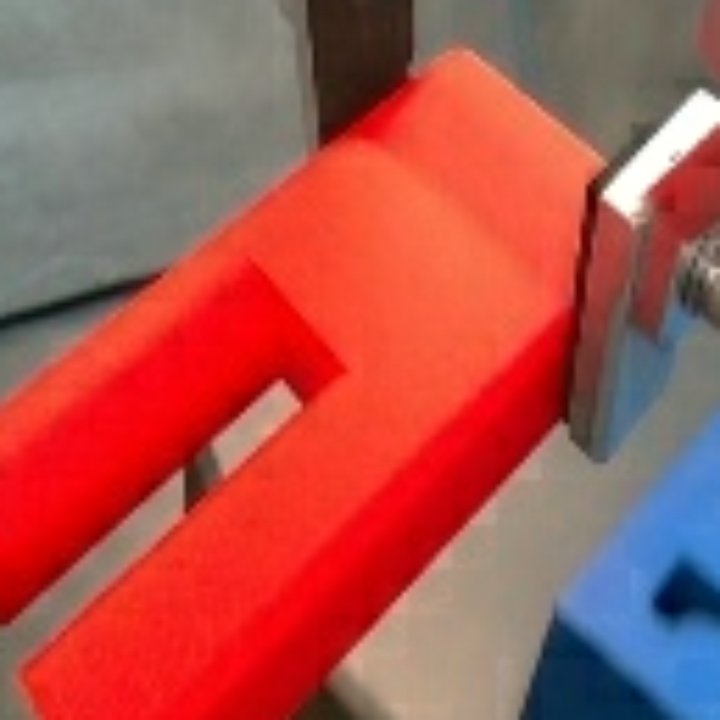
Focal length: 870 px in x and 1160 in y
<question>Point column 683, row 214 and point column 449, row 700: distance? (in centimeters) Answer in a sentence.</question>
<answer>Measured point to point, point column 683, row 214 and point column 449, row 700 are 23 centimeters apart.</answer>
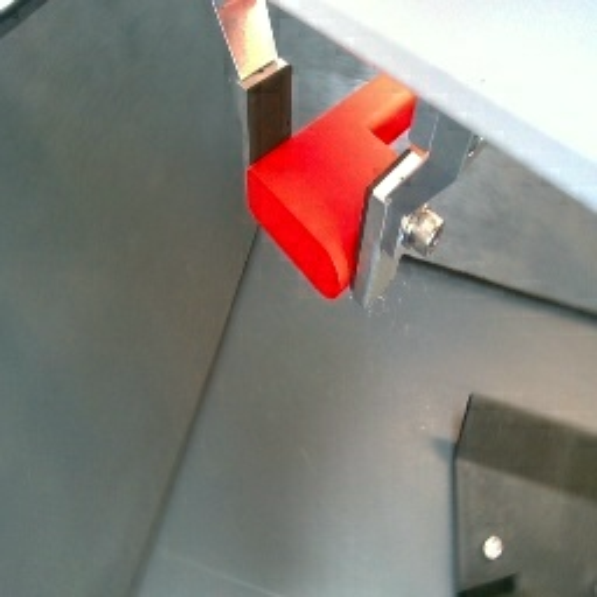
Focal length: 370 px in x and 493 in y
<question>Point column 101, row 355 and point column 388, row 185: distance? (in centimeters) Answer in a sentence.</question>
<answer>Measured point to point, point column 101, row 355 and point column 388, row 185 are 20 centimeters apart.</answer>
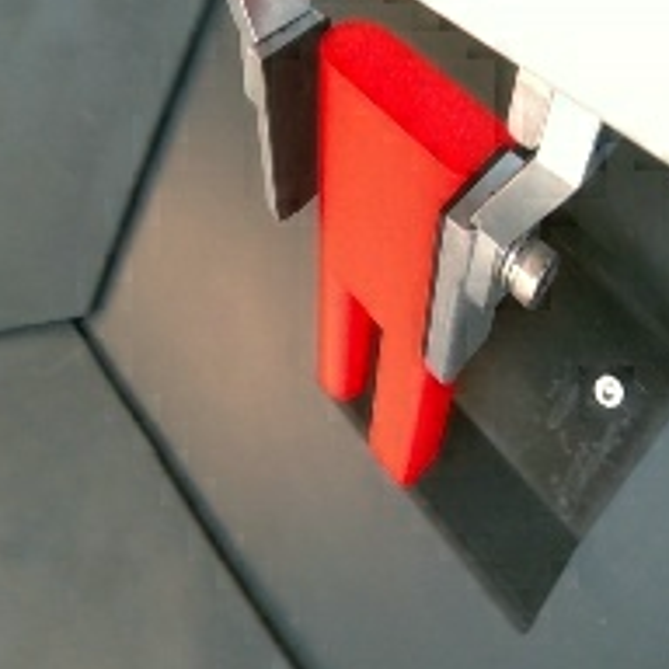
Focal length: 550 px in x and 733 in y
<question>Point column 200, row 357 and point column 74, row 256: distance? (in centimeters) Answer in a sentence.</question>
<answer>Measured point to point, point column 200, row 357 and point column 74, row 256 are 11 centimeters apart.</answer>
